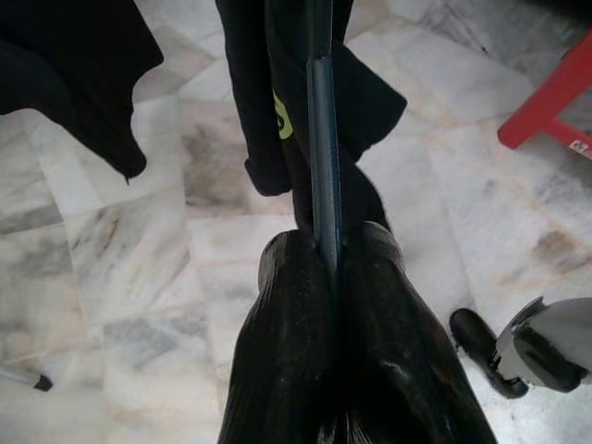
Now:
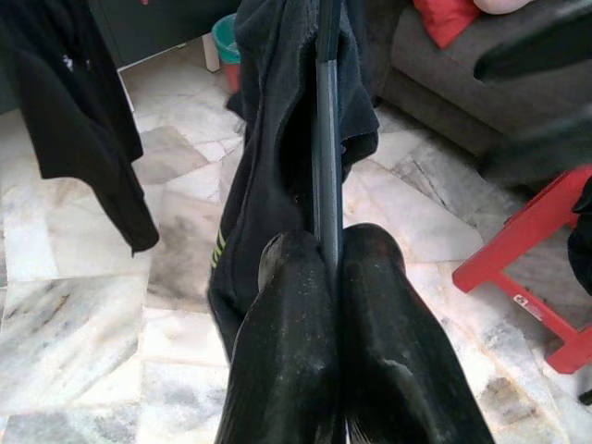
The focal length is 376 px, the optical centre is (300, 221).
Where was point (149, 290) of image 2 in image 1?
[187, 203]
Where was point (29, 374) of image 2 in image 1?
[106, 291]
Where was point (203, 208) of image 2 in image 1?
[220, 111]
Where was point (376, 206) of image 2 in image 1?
[405, 71]
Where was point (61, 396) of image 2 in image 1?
[138, 305]
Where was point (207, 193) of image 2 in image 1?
[221, 94]
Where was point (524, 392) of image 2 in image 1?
[580, 242]
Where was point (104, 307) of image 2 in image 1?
[151, 226]
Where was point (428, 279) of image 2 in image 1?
[470, 142]
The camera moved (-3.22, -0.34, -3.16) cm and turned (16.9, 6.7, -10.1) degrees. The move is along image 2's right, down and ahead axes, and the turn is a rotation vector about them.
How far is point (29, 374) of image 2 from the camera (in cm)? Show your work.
Match in image 1: (106, 291)
Lens distortion: small
Corrected for the turn = (106, 291) rotated by (-16.9, -6.7, 10.1) degrees = (2, 379)
Shift in x = 2 − 29 = -27 px
Pixels from centre = 2 − 300 = -298 px
Depth = (focal length × move right − pixels from centre × move ahead) ÷ shift = (376 × (-3.22) − (-298) × (-3.16)) ÷ (-27) = (-1210.72 − 941.68) ÷ (-27) = -2152.4 ÷ (-27) = 79.7 cm
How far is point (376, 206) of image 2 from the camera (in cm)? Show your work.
Match in image 1: (405, 71)
Lens distortion: small
Corrected for the turn = (405, 71) rotated by (-16.9, -6.7, 10.1) degrees = (367, 206)
Shift in x = 367 − 376 = -9 px, too small to triangulate
Depth by eye ≈ 113.4 cm
